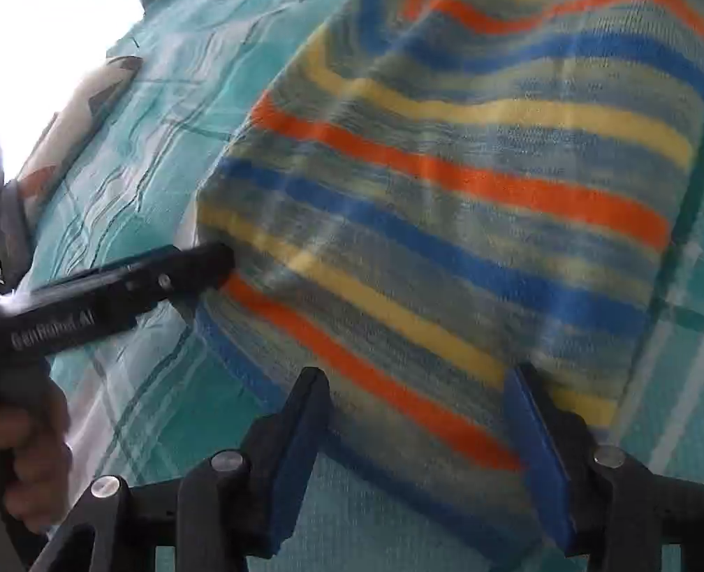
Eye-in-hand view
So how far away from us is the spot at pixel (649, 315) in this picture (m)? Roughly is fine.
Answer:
~0.09 m
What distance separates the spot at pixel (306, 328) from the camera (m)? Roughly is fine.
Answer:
~0.14 m
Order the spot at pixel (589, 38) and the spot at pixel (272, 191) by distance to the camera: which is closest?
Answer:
The spot at pixel (589, 38)
